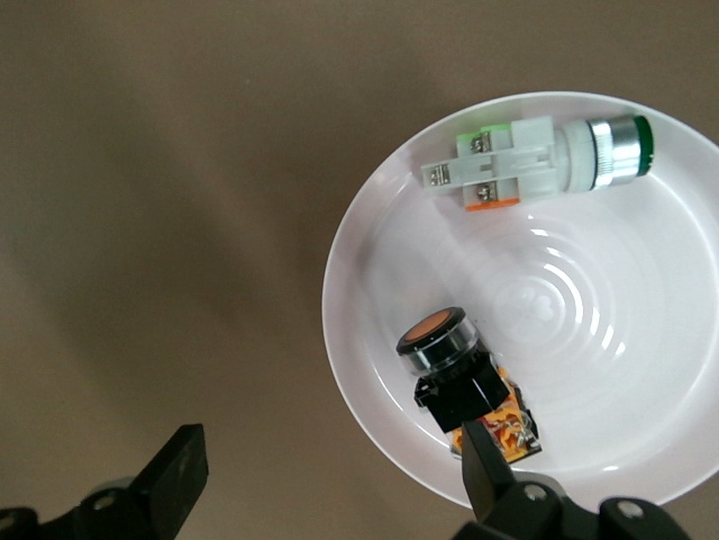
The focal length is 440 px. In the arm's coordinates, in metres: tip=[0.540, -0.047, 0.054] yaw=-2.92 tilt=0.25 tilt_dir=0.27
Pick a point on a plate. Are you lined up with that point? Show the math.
Plate: pixel (360, 372)
Where the gripper would land: (363, 382)
Error right in the image ≈ -0.002 m
Error up in the image ≈ 0.004 m
Image right, in the arm's axes = (cos(yaw), sin(yaw)) = (cos(-2.92), sin(-2.92)) = (-0.976, -0.220)
Image up, in the arm's axes = (-sin(yaw), cos(yaw)) = (0.220, -0.976)
Move = error right · image right + error up · image up = -0.002 · (-0.976, -0.220) + 0.004 · (0.220, -0.976) = (0.003, -0.003) m
New position = tip + move = (0.540, -0.047) + (0.003, -0.003) = (0.543, -0.050) m
Distance to move = √(0.003² + (-0.003)²) = 0.004 m
Lined up (within 0.02 m)? 0.004 < 0.02, so yes
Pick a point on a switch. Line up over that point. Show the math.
Switch: pixel (463, 384)
Where the gripper would land: (363, 382)
Error right in the image ≈ 0.047 m
Error up in the image ≈ 0.010 m
Image right, in the arm's axes = (cos(yaw), sin(yaw)) = (cos(-2.92), sin(-2.92)) = (-0.976, -0.220)
Image up, in the arm's axes = (-sin(yaw), cos(yaw)) = (0.220, -0.976)
Move = error right · image right + error up · image up = 0.047 · (-0.976, -0.220) + 0.010 · (0.220, -0.976) = (-0.044, -0.020) m
New position = tip + move = (0.540, -0.047) + (-0.044, -0.020) = (0.496, -0.067) m
Distance to move = √((-0.044)² + (-0.020)²) = 0.048 m
Lined up to begin with (within 0.02 m)? 0.048 ≥ 0.02, so no
